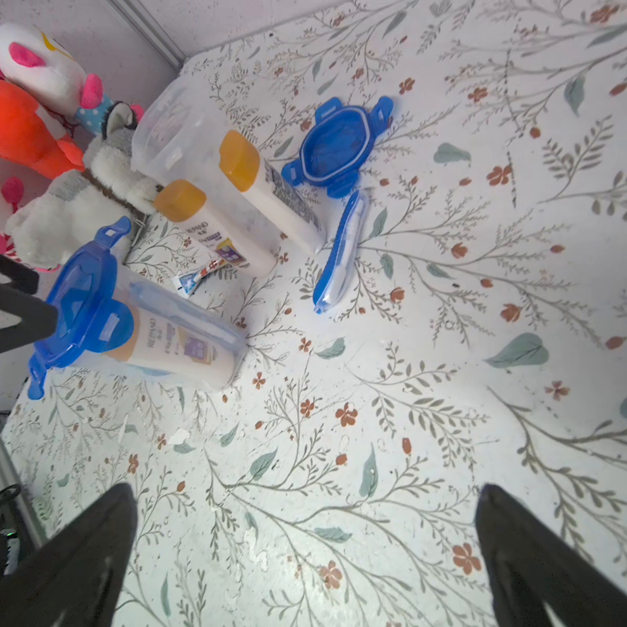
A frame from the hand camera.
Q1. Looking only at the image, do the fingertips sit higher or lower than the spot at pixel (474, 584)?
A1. Higher.

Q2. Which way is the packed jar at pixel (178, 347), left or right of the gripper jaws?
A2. left

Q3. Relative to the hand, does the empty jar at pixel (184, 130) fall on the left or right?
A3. left

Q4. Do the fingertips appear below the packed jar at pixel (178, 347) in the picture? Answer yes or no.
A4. Yes.

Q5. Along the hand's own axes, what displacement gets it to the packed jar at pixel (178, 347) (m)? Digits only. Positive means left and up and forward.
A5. 0.103, -0.063, 0.172

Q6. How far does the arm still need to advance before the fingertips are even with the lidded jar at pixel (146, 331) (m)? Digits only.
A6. 0.156

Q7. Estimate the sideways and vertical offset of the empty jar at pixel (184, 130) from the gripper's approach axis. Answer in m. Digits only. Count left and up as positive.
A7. 0.092, 0.081

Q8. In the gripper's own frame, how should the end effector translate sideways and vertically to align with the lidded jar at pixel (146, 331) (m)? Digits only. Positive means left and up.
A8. 0.118, -0.040

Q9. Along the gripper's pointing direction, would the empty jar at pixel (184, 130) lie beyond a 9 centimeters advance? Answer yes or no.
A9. Yes.

